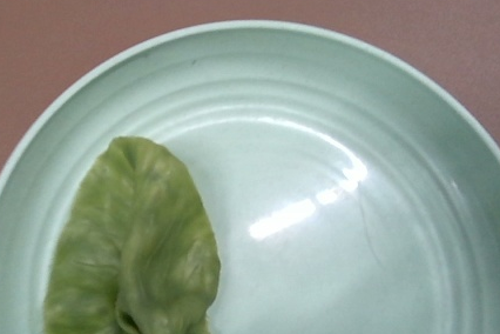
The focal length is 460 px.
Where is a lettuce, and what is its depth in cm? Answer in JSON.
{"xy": [133, 272], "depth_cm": 15.3}
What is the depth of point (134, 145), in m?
0.17
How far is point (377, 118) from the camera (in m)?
0.19
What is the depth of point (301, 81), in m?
0.19
